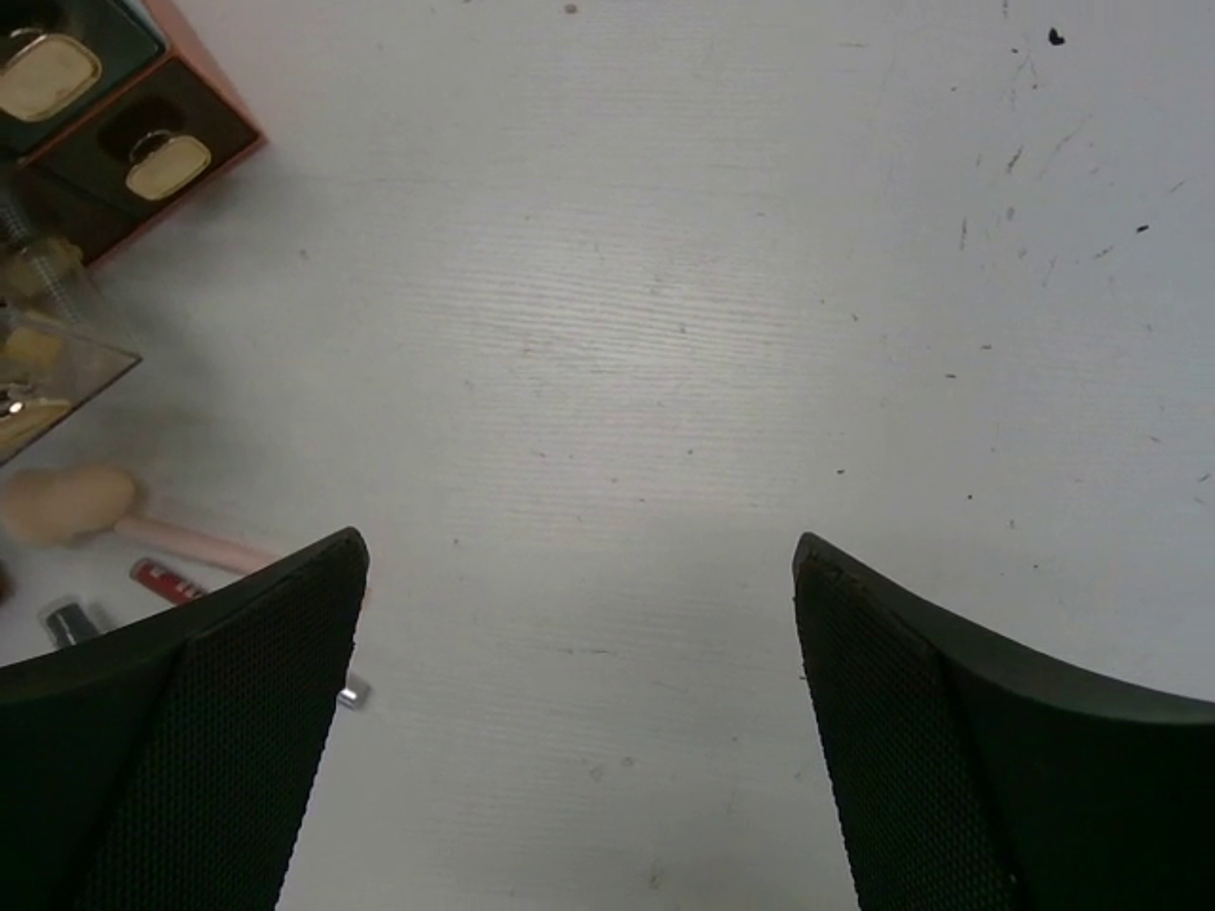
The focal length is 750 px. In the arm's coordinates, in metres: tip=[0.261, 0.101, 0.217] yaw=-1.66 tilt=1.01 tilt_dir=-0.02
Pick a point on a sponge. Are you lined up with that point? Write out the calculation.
Sponge: pixel (71, 505)
Spot straight below the gripper: (641, 554)
Offset right in the image ≈ -0.271 m
Offset up in the image ≈ 0.019 m
Image right, in the arm's axes = (cos(yaw), sin(yaw)) = (cos(-1.66), sin(-1.66)) = (-0.089, -0.996)
Image up, in the arm's axes = (-sin(yaw), cos(yaw)) = (0.996, -0.089)
Move = offset right · image right + offset up · image up = -0.271 · (-0.089, -0.996) + 0.019 · (0.996, -0.089) = (0.043, 0.268) m
Goal = tip + move = (0.261, 0.101) + (0.043, 0.268) = (0.304, 0.369) m
Length of the move = √(0.043² + 0.268²) = 0.271 m
Lined up (within 0.02 m)? 0.271 ≥ 0.02, so no
